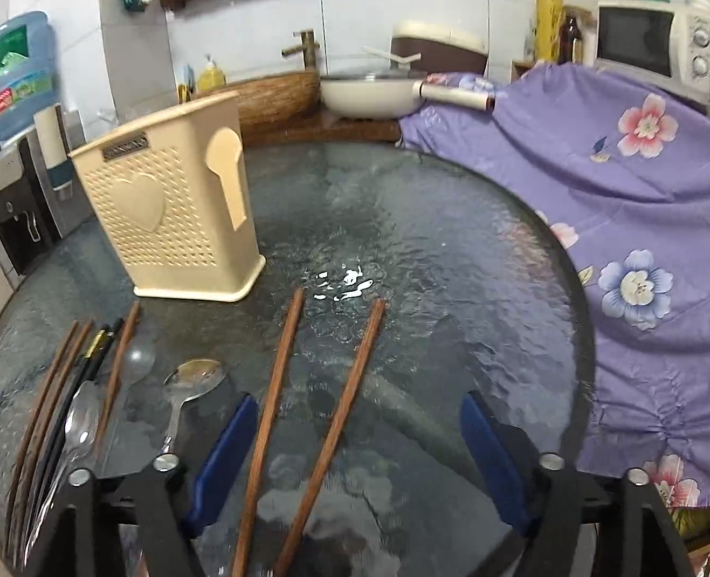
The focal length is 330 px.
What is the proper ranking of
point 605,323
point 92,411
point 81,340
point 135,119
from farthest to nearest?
point 135,119 > point 605,323 > point 81,340 > point 92,411

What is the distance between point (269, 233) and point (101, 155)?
0.20 m

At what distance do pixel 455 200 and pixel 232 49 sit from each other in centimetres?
110.9

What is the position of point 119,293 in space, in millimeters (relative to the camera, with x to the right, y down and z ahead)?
(-251, 2, 290)

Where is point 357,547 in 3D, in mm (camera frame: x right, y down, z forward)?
(1, 121, 121)

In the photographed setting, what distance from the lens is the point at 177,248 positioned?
0.24 meters

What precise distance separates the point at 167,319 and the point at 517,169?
69.0cm

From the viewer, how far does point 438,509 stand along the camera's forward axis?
5.22 inches

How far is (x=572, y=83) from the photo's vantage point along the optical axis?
0.63 metres

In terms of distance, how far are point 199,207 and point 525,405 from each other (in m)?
0.25

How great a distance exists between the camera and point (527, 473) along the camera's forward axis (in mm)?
66

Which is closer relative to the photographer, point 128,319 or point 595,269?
point 128,319

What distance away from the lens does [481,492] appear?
0.449ft

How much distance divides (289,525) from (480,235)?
302 millimetres

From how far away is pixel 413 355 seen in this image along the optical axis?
211 millimetres

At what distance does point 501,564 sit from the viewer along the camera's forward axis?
10.4cm

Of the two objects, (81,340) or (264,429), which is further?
(81,340)

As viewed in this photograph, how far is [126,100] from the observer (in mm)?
729

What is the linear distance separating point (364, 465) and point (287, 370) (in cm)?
8.1

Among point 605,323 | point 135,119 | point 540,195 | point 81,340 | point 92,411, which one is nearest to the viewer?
point 92,411

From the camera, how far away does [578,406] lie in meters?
0.17

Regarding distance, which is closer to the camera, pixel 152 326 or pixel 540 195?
pixel 152 326

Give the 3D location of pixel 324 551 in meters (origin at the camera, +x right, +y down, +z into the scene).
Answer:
(-0.015, 0.123, 0.120)
